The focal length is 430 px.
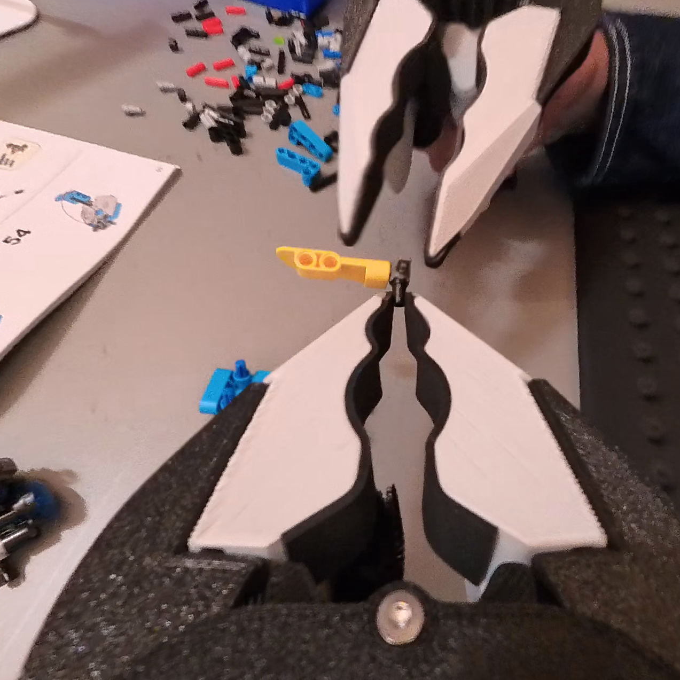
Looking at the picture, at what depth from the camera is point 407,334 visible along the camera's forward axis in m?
0.132

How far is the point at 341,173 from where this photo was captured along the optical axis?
0.156 metres

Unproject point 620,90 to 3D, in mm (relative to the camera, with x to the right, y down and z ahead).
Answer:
(153, -135, 210)

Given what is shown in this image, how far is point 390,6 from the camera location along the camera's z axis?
0.540ft

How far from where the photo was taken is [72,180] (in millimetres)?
274

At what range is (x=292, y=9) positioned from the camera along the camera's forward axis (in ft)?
1.286

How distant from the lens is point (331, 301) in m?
0.236

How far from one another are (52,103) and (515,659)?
0.384 m

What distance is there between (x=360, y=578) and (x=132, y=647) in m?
0.126

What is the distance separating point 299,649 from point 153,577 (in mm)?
25

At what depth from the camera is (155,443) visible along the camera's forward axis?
196mm

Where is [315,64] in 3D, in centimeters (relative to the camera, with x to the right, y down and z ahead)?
(-1.5, -22.5, 35.8)

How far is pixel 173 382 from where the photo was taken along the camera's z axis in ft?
0.690

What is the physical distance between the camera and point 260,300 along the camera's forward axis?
235 millimetres

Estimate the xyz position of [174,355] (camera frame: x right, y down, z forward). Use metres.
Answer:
(-0.074, 0.007, 0.218)
